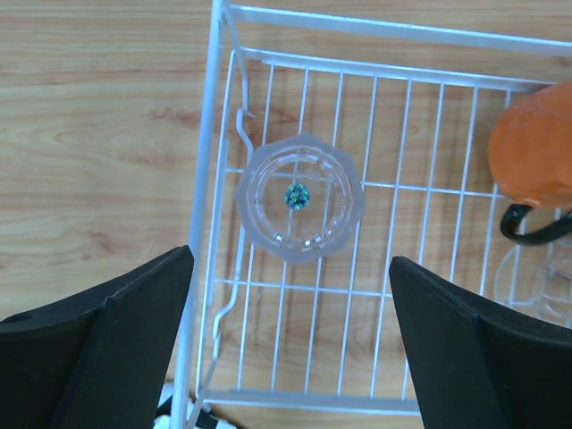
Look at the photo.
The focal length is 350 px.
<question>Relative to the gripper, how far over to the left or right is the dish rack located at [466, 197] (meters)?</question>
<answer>right: 0.156</answer>
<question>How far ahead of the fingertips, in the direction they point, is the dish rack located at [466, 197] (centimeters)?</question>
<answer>13.9</answer>
